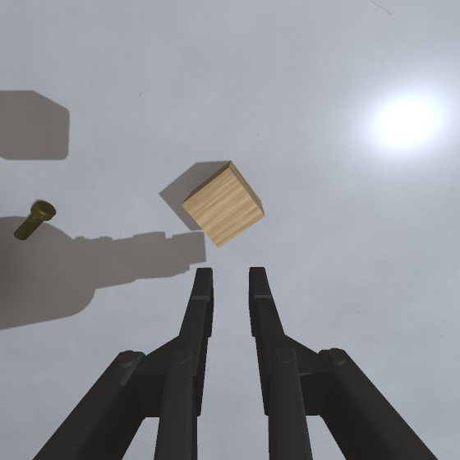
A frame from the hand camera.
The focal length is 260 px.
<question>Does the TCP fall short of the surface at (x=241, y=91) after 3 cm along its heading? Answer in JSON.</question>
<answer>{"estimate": true}</answer>
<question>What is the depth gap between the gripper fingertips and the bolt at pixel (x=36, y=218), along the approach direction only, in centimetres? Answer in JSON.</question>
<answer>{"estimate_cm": 4.9}</answer>
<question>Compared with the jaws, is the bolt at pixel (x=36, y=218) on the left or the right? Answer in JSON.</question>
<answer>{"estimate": "left"}</answer>
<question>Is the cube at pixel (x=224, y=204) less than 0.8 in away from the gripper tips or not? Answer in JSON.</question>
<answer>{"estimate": false}</answer>
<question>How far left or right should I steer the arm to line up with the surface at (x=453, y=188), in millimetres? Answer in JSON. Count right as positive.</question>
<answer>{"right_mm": 133}</answer>
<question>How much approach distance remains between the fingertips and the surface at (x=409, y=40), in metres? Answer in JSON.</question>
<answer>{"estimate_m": 0.053}</answer>
